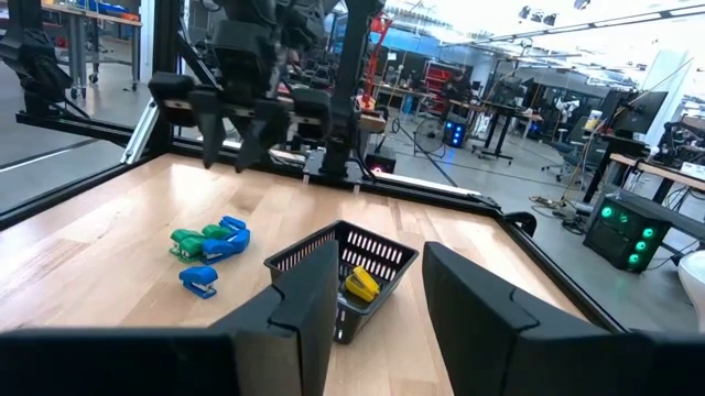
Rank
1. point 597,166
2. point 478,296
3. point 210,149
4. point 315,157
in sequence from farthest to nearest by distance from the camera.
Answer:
1. point 597,166
2. point 315,157
3. point 210,149
4. point 478,296

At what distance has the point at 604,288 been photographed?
2338 mm

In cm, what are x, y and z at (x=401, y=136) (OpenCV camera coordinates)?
(63.5, -75.9, 448.3)

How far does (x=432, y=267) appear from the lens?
0.095 metres

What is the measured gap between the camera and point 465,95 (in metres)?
4.638

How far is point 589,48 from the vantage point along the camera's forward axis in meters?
4.298

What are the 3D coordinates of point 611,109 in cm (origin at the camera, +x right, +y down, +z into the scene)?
(256.6, -86.6, 347.8)

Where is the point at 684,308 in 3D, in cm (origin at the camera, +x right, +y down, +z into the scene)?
(217.5, 72.5, 231.0)

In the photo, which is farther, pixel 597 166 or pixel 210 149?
pixel 597 166

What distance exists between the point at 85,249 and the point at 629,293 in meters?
2.959

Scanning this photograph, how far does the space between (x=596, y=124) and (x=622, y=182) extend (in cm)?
68.4

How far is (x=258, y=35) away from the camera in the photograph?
1.133 feet

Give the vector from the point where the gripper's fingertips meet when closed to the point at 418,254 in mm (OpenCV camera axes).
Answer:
(70, 50, 321)

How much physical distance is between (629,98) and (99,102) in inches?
192.71

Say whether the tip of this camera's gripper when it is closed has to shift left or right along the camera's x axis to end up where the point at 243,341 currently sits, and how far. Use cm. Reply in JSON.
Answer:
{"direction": "left", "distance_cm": 2.1}

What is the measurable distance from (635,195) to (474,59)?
2532 millimetres

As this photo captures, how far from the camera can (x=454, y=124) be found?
15.459 ft

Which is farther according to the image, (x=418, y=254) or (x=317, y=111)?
(x=418, y=254)

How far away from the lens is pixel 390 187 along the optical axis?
0.772 m

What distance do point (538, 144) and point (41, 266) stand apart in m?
5.393

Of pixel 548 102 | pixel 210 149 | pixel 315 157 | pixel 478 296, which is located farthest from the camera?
pixel 548 102

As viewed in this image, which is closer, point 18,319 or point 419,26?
point 18,319

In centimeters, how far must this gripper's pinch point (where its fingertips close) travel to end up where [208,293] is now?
30.1

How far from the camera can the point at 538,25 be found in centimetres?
447.5

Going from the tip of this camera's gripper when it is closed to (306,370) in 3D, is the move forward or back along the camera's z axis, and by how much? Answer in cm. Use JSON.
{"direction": "back", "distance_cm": 4.4}

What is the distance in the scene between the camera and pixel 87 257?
37.0cm

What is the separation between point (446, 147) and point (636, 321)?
3.251 meters
